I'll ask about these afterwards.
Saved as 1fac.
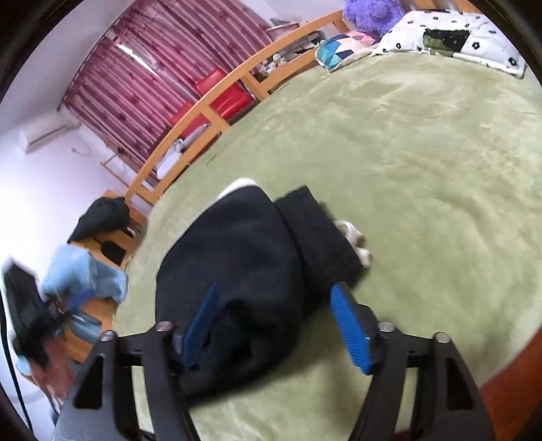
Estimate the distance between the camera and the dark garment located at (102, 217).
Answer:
83.4 centimetres
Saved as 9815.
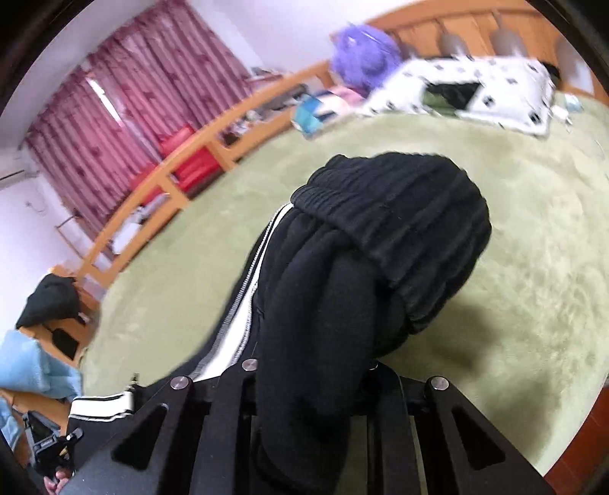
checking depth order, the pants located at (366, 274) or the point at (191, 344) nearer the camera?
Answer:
The pants located at (366, 274)
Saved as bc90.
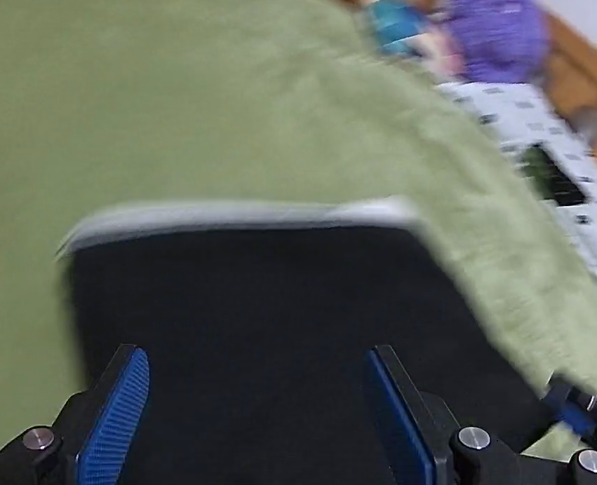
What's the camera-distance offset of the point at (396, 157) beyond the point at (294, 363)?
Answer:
36.5 centimetres
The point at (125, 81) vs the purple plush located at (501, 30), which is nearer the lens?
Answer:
The point at (125, 81)
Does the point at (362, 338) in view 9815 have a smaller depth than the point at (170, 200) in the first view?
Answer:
Yes
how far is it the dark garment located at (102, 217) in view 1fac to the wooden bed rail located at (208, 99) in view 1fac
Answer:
83.6 centimetres
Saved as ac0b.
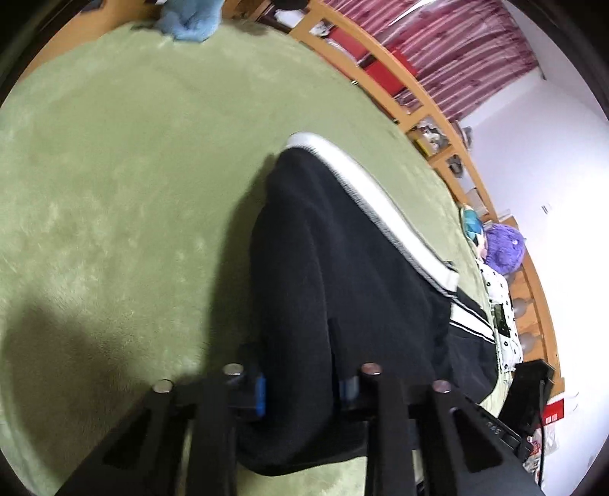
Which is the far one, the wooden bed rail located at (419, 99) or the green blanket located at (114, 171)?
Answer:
The wooden bed rail
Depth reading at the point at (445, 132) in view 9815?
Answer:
38.7 centimetres
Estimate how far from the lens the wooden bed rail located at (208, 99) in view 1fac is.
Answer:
89.9 centimetres
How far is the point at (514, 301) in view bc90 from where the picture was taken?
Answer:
53.2 centimetres
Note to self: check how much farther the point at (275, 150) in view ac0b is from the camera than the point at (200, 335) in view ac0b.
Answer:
11.3 centimetres
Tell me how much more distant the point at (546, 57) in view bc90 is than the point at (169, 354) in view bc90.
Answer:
89.7 centimetres
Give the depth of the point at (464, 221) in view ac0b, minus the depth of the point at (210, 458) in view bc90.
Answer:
86.5 centimetres
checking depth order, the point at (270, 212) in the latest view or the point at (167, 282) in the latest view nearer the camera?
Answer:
The point at (167, 282) in the latest view
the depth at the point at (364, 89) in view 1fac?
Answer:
41.0 centimetres
